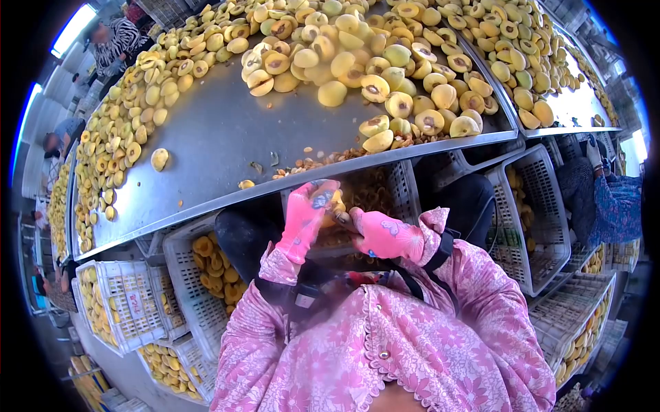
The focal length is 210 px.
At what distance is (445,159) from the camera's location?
0.671 metres

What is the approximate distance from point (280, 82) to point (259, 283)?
18.63 inches

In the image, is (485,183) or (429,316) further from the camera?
(485,183)

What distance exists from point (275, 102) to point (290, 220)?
1.134 ft

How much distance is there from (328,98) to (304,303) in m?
0.421

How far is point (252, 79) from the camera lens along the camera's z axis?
17.09 inches

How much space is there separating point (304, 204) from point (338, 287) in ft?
0.576

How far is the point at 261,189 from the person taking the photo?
402mm

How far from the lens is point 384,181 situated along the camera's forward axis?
773 mm

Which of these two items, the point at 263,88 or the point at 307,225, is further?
the point at 263,88

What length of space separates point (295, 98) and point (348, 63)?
0.160m

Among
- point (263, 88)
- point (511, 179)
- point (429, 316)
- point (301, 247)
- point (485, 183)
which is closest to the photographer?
point (429, 316)

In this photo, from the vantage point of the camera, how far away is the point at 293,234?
0.303 m

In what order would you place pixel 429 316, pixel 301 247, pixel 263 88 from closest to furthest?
pixel 429 316 < pixel 301 247 < pixel 263 88

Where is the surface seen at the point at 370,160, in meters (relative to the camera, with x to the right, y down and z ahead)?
(0.066, -0.089, 0.384)

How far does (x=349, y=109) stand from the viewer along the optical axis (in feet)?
1.505

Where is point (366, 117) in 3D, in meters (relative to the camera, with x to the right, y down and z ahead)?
(0.073, -0.206, 0.449)

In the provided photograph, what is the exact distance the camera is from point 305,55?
403 mm

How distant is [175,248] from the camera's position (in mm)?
655

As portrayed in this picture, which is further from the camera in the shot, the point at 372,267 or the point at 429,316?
the point at 372,267

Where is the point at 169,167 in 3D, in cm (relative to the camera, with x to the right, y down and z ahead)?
(-52.3, -12.9, 50.9)

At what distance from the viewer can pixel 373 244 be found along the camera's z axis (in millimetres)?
304

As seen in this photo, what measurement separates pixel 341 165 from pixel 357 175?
43.5 centimetres
